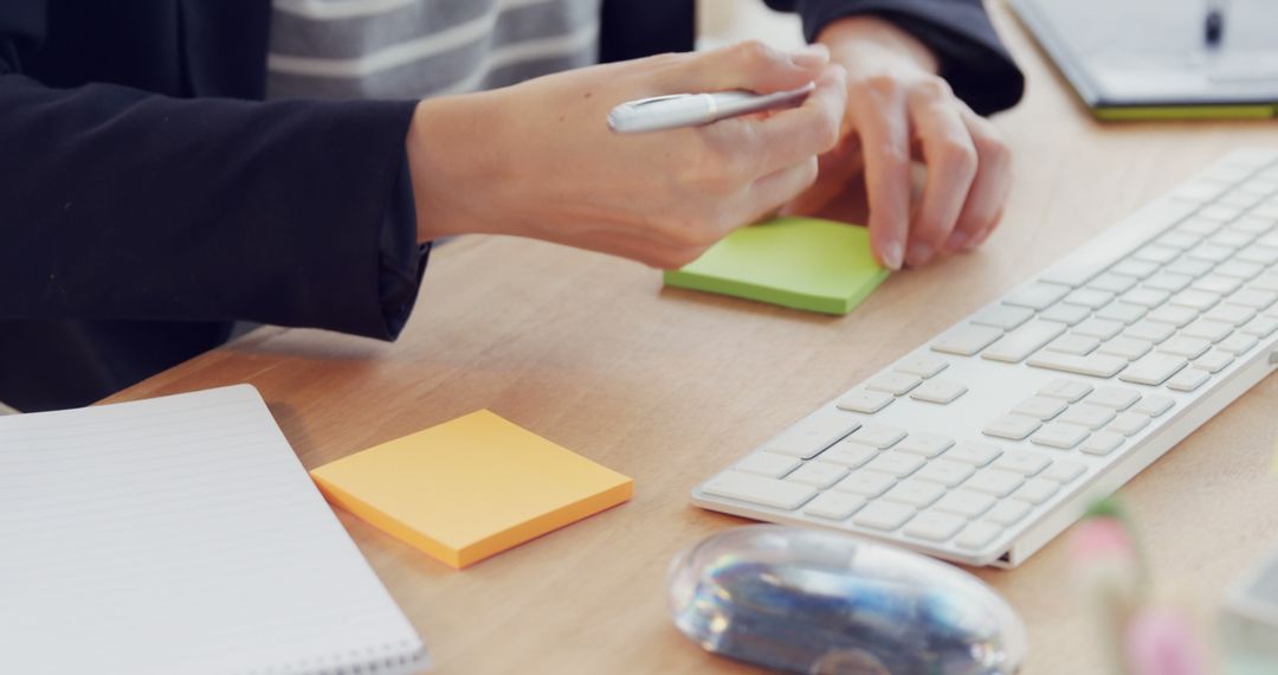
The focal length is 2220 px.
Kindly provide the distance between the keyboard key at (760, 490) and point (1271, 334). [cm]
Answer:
Straight-line distance, the keyboard key at (760, 490) to point (1271, 334): 22.9 cm.
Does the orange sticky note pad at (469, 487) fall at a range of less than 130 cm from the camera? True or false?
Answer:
True
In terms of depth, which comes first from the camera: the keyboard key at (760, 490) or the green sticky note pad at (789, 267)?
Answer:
Between the green sticky note pad at (789, 267) and the keyboard key at (760, 490), the nearer to the camera turns out to be the keyboard key.
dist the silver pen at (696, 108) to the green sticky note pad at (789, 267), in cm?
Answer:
The actual distance between the silver pen at (696, 108) and the green sticky note pad at (789, 267) is close to 13.0 cm.
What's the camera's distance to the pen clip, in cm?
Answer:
The image puts the pen clip at a depth of 84.0 cm.
